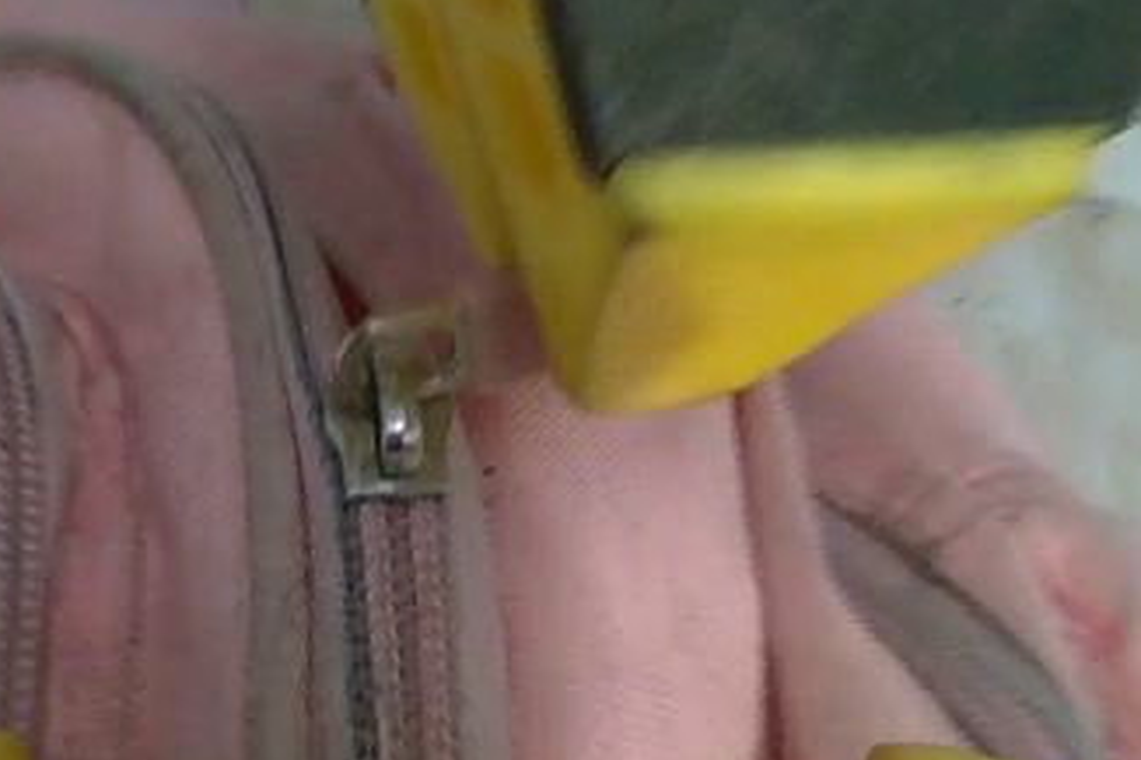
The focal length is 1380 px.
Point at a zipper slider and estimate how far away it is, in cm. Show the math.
Pixel: (397, 369)
Endpoints: (330, 401), (449, 401)
Span in pixels = 449 - 330 = 119 px
True span ≈ 1.1 cm
Distance = focal length × true span / span in pixels = 1380 × 1.1 / 119 = 12.8 cm
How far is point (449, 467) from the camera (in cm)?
12.0
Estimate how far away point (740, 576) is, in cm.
12.6
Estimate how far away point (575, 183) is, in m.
0.083
